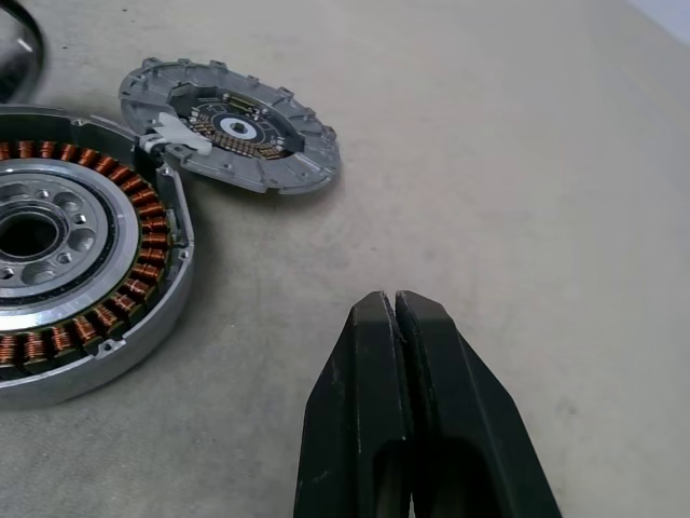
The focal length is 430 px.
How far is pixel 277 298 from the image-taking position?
156 millimetres

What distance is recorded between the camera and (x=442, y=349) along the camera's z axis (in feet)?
0.227

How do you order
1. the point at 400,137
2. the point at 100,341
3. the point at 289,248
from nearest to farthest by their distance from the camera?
1. the point at 100,341
2. the point at 289,248
3. the point at 400,137

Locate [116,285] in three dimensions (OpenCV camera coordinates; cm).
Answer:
(-6.4, 0.7, 12.1)

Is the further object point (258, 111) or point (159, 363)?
point (258, 111)

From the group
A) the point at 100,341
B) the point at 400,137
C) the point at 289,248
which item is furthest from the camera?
the point at 400,137

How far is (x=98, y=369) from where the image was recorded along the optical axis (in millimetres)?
112

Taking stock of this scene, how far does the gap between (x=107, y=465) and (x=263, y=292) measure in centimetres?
7.0

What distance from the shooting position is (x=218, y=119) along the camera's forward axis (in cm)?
17.8

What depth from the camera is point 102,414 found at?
0.397 feet

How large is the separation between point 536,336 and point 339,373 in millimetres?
148

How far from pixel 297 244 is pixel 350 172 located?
0.054 meters

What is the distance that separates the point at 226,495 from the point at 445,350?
88mm

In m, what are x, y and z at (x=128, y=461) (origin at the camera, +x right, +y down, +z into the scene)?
(-0.058, 0.056, 0.117)

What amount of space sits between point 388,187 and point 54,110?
0.452 feet

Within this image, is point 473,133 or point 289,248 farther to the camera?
point 473,133

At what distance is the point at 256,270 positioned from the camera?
160 millimetres

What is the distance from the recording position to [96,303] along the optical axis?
117mm

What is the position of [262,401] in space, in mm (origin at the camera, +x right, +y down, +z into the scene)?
(-25, 45, 136)

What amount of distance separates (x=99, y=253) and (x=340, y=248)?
0.090 metres

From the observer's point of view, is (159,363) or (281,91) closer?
(159,363)

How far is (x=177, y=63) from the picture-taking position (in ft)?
0.605

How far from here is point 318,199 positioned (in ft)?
0.620
